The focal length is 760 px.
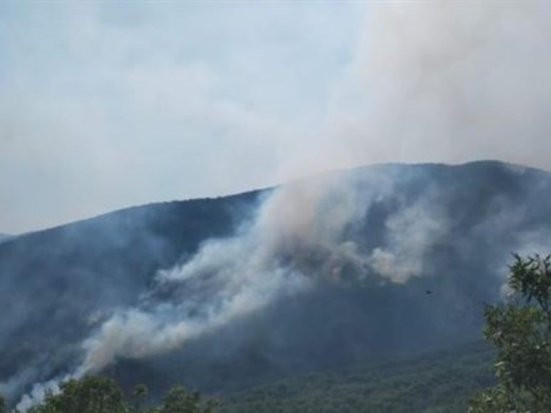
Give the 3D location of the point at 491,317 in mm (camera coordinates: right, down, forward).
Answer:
(7158, 3673, 25273)

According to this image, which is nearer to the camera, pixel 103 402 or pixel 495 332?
pixel 495 332

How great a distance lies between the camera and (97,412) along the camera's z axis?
4201 cm

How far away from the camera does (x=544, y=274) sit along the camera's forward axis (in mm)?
23206

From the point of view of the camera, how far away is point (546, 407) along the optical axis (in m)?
22.8

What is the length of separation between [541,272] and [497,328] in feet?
8.62

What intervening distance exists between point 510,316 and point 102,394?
25988 millimetres

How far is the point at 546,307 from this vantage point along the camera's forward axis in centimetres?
2347

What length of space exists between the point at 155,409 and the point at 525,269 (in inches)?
1193

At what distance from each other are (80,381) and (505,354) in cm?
2589

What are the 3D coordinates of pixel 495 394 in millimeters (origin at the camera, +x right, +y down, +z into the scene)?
(7485, 6421, 25980)

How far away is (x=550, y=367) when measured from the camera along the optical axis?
24.0 meters

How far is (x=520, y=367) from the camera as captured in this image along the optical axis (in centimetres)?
2404

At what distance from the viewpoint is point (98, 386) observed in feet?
140

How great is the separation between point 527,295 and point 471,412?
5.05 meters

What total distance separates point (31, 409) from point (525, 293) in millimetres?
29766

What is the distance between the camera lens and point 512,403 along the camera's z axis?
2527 cm

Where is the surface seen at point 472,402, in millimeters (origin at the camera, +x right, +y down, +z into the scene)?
(6770, 6730, 26175)

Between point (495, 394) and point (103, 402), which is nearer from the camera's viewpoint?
point (495, 394)

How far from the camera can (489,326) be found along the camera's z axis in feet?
82.4
